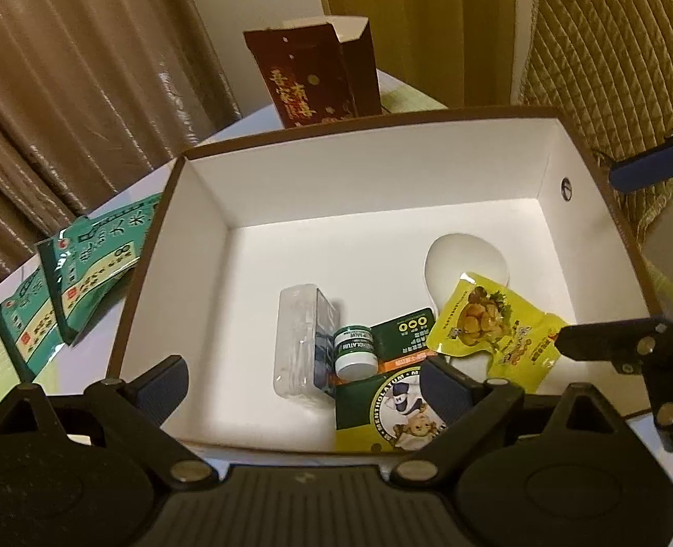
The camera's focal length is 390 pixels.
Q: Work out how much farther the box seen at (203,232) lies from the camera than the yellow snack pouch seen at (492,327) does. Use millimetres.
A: 76
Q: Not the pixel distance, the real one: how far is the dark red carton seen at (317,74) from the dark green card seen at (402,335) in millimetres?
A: 263
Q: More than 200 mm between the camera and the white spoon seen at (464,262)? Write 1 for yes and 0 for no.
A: 1
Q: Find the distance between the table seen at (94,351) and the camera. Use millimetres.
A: 354
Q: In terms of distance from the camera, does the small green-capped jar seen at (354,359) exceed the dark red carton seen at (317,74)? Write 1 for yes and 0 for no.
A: 0
